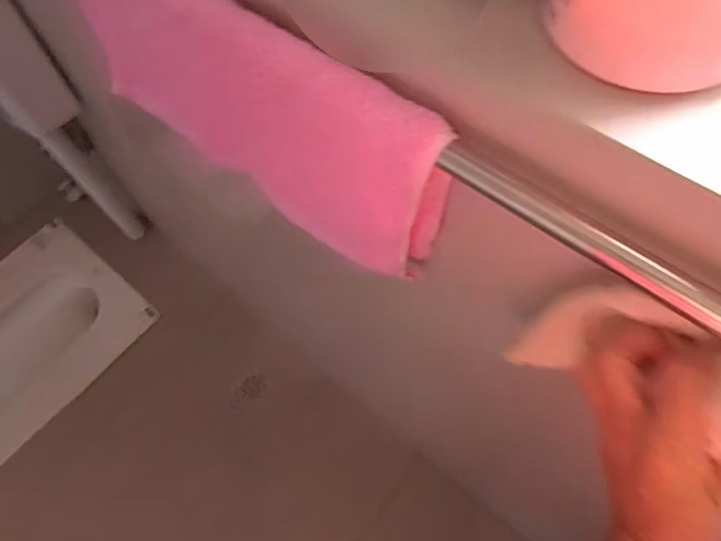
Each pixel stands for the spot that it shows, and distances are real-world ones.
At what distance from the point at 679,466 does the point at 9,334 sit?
1.578 m

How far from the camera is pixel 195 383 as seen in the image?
1.388 metres

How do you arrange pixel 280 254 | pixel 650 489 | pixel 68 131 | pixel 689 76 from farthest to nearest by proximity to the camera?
pixel 280 254
pixel 68 131
pixel 650 489
pixel 689 76

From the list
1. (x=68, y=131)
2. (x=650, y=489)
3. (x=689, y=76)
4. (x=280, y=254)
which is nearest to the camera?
(x=689, y=76)

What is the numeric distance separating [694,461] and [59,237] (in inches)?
61.33

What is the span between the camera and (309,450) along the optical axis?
1449 mm

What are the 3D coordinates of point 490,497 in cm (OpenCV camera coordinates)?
(33.0, 57.2, 147.3)

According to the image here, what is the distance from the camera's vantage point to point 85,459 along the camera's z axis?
4.322 feet

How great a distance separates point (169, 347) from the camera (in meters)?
1.385

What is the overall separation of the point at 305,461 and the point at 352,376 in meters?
0.233

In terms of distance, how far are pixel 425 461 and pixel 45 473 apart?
2.927 ft

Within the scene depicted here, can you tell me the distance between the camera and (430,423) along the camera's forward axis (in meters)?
1.512

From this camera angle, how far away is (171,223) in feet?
4.607

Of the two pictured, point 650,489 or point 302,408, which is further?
point 302,408

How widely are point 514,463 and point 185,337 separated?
2.916 feet

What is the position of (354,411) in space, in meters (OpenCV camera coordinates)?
(-0.014, 0.360, 1.486)

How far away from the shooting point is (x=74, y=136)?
1.185 meters

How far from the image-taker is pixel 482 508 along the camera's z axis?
1.470m

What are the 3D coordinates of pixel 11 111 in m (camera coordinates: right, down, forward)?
(-0.573, -0.262, 0.905)

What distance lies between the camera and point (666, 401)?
282 mm

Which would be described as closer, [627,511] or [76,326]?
[627,511]

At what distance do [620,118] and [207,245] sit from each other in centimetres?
124.1
